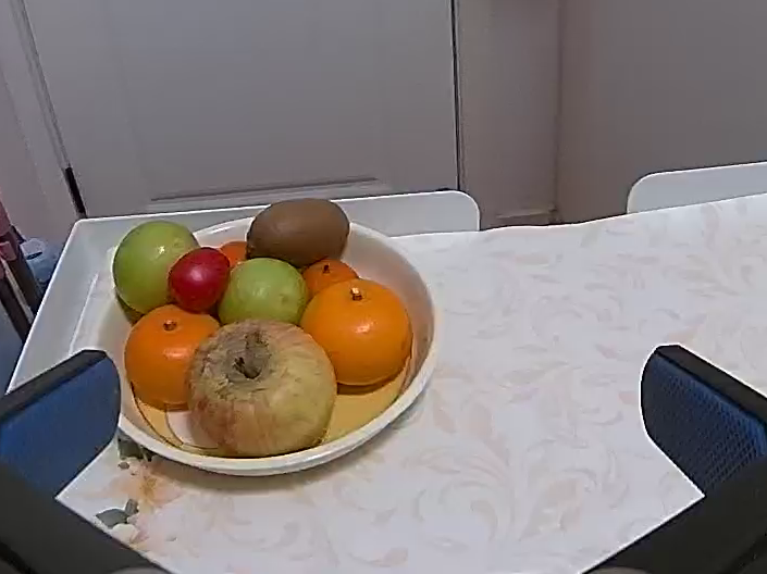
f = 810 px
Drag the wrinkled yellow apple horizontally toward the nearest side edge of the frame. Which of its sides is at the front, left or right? left
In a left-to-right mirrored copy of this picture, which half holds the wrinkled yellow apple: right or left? right
